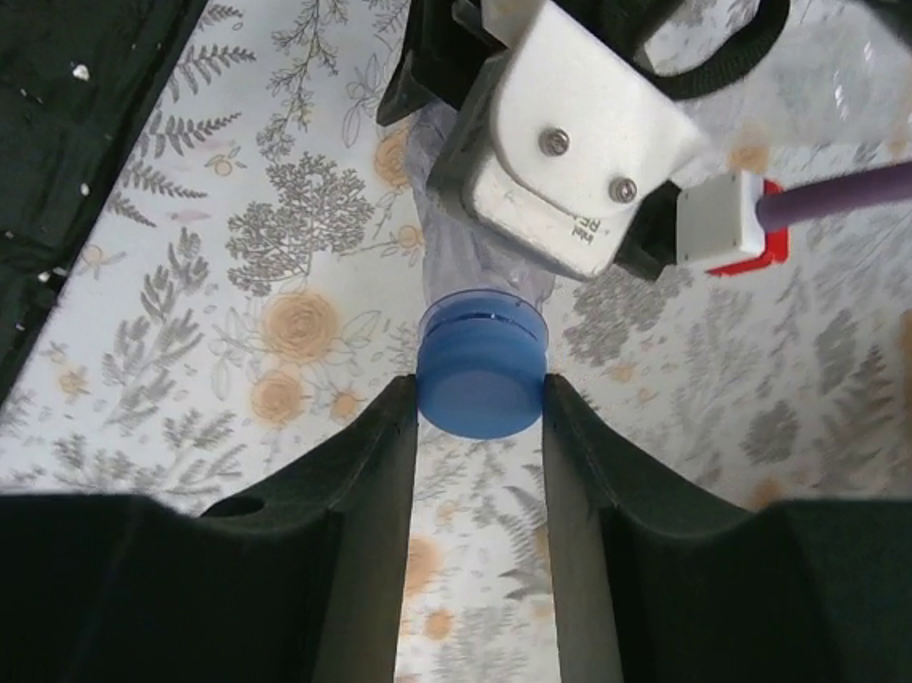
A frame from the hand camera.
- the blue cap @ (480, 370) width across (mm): 30
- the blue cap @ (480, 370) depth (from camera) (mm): 143
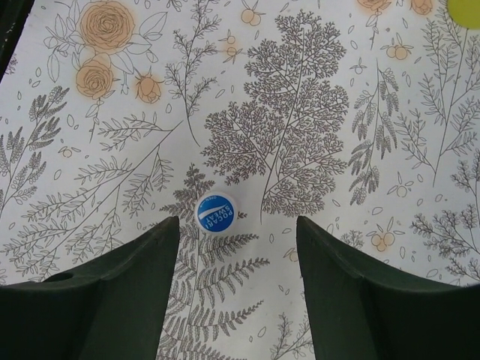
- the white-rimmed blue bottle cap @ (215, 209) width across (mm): 27
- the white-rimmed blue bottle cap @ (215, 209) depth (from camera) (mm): 196
